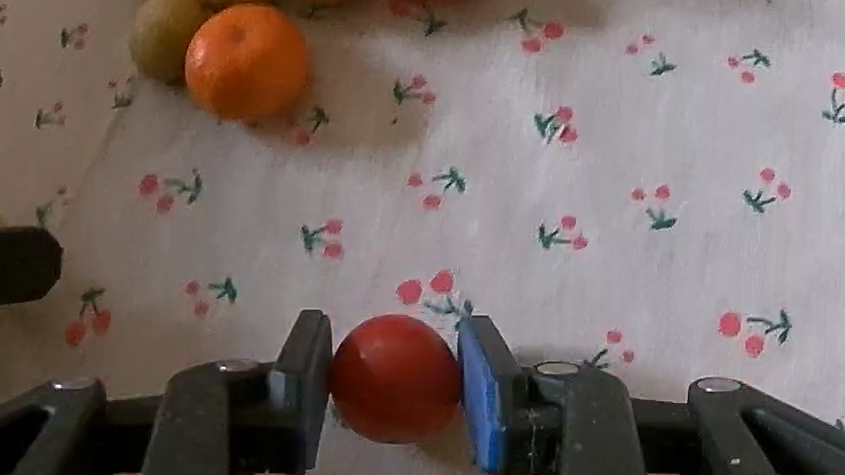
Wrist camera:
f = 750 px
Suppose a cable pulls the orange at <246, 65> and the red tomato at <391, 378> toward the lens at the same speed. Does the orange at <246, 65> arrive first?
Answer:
no
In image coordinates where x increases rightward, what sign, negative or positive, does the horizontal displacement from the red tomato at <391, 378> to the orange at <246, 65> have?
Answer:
negative
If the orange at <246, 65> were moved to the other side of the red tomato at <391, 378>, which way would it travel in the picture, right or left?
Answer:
right
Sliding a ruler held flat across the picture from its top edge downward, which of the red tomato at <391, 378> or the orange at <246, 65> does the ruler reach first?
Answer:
the orange
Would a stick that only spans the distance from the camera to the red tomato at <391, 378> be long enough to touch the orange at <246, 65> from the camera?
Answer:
no
